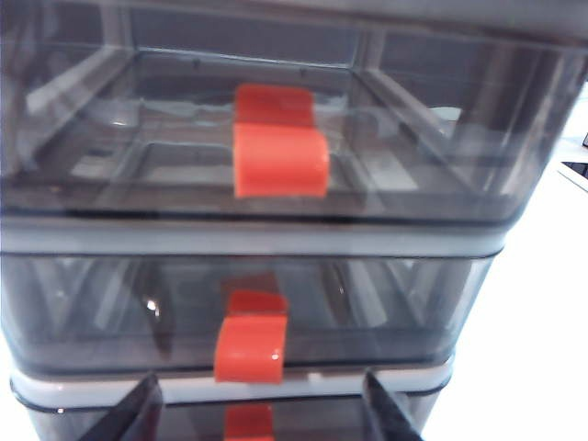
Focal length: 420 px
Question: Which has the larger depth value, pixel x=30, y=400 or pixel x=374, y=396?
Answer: Of the two, pixel x=30, y=400 and pixel x=374, y=396, the farther is pixel x=30, y=400.

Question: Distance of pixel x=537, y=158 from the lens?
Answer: From the viewpoint of this photo, pixel x=537, y=158 is 100 mm away.

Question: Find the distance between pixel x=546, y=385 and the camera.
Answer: From the viewpoint of this photo, pixel x=546, y=385 is 193 mm away.

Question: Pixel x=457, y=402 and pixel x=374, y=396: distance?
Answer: A string stretched from pixel x=457, y=402 to pixel x=374, y=396 would measure 113 mm.

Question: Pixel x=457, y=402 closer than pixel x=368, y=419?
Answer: no

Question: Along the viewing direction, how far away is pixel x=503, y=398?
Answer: Seen from the camera, pixel x=503, y=398 lies at a depth of 184 mm.

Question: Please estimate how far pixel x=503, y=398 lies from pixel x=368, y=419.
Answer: As the crow flies, pixel x=503, y=398 to pixel x=368, y=419 is 125 mm.

